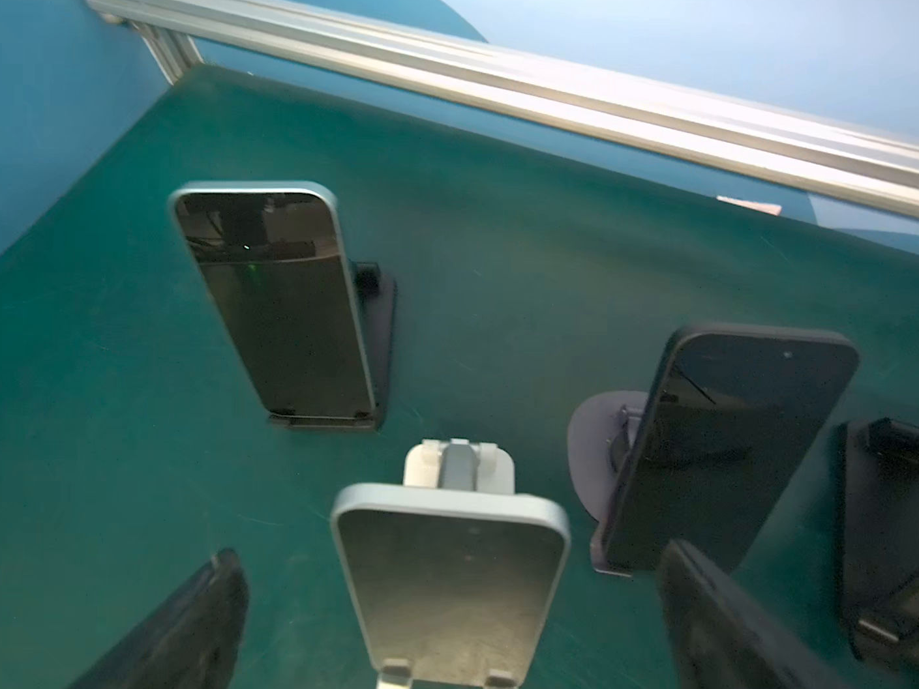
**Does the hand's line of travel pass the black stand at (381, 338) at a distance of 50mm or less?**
no

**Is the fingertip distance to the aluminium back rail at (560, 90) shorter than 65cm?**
yes

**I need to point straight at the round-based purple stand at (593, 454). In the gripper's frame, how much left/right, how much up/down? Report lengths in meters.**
You'd move 0.097m to the right and 0.109m down.

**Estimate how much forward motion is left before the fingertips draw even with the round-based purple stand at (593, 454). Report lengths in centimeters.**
15.0cm more.

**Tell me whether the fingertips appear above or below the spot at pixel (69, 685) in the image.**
In the image, the fingertips are above the spot at pixel (69, 685).

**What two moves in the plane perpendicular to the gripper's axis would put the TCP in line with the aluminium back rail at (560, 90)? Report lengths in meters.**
Go 0.085m to the right and 0.083m up.

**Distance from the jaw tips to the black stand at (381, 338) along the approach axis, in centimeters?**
Still 21.1cm.

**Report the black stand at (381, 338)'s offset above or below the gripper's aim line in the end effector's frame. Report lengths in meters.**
You'd move 0.063m down.

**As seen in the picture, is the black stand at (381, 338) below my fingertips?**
No.

